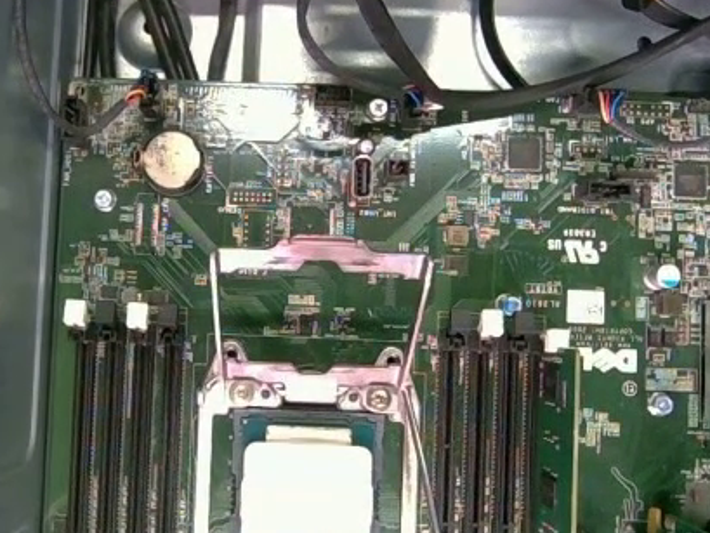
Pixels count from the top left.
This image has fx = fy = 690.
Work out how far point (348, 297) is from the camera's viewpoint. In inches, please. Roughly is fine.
9 inches
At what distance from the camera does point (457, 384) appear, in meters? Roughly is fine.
0.24 meters
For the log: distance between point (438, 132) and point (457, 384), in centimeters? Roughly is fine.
9 centimeters
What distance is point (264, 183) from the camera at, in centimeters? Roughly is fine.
24 centimeters
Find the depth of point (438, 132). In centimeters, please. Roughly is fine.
25 centimeters
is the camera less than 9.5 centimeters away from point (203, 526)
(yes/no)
no
